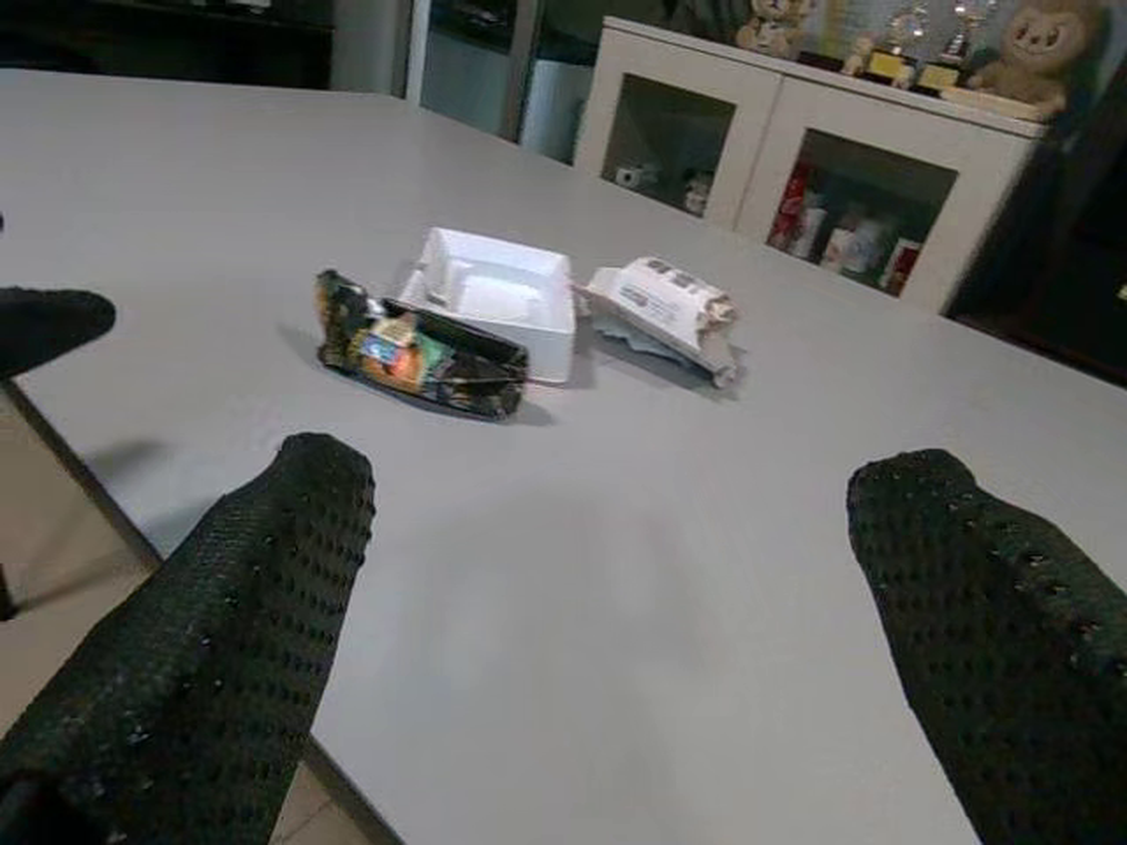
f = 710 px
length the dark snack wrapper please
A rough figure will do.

It's about 4 inches long.

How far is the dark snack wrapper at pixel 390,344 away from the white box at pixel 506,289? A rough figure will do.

7 inches or so.

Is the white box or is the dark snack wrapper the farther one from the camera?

The farther one is the white box.

